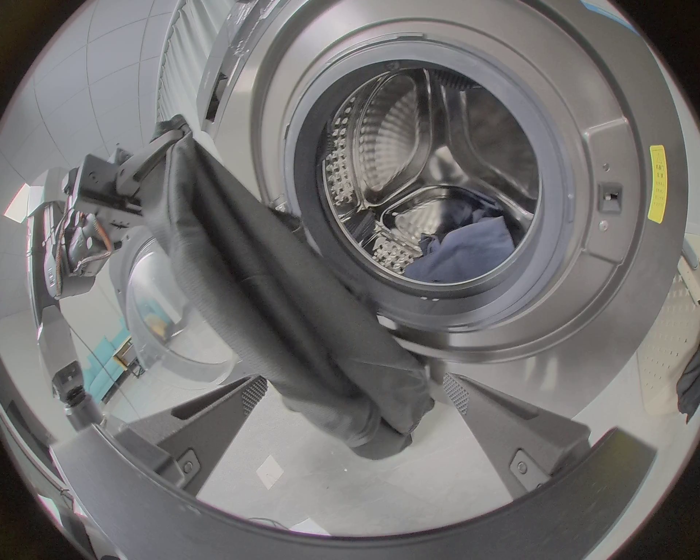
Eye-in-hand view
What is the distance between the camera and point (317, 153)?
0.232 m.
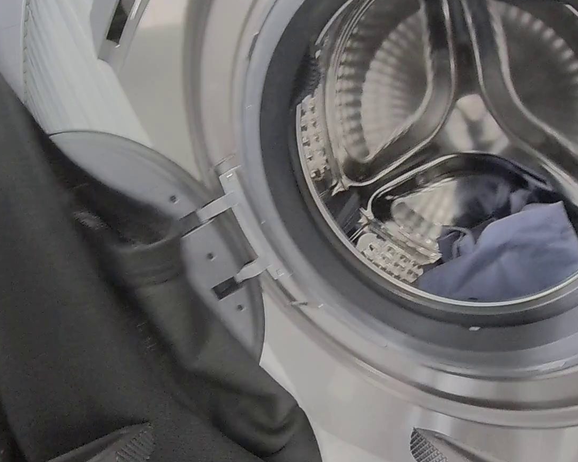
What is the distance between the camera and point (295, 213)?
0.293 m.
